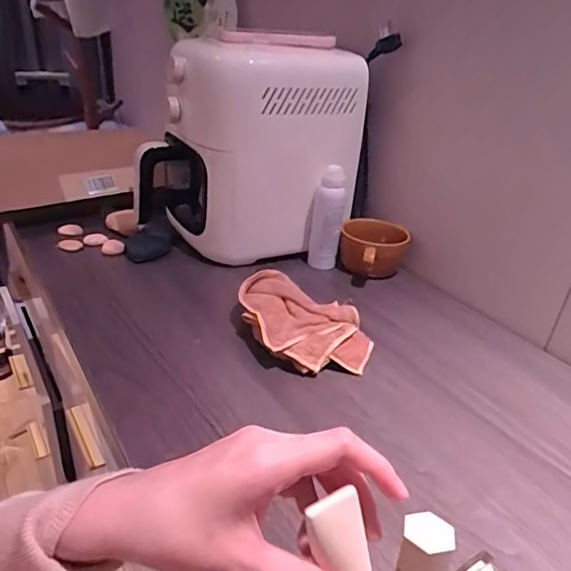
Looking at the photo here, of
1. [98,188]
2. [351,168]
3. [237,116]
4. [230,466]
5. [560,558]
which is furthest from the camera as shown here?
[98,188]

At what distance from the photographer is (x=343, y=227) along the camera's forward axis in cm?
73.4

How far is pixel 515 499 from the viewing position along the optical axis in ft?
1.37

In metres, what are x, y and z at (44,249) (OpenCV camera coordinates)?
(-0.363, -0.054, 0.740)

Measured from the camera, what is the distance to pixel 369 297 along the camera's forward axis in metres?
0.70

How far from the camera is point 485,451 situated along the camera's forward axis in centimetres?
46.5

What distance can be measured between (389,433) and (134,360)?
0.28 m

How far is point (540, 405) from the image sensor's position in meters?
0.53

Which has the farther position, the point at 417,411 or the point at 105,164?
the point at 105,164

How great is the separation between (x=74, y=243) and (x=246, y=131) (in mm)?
317

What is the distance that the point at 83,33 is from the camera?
104.5cm

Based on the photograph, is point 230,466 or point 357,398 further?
point 357,398

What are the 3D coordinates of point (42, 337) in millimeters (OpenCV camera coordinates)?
(-503, 108, 1017)

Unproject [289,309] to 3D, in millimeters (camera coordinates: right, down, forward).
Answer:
(4, 28, 580)

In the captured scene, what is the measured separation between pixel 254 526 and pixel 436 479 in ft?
0.81

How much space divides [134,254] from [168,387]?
0.29 metres

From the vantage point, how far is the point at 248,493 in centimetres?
23.3

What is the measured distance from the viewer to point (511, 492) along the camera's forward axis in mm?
423

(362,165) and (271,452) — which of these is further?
(362,165)

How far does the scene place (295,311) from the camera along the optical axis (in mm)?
577

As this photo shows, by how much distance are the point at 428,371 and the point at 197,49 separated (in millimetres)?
497

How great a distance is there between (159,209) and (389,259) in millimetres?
394

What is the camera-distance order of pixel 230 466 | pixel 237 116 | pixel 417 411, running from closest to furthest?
pixel 230 466, pixel 417 411, pixel 237 116
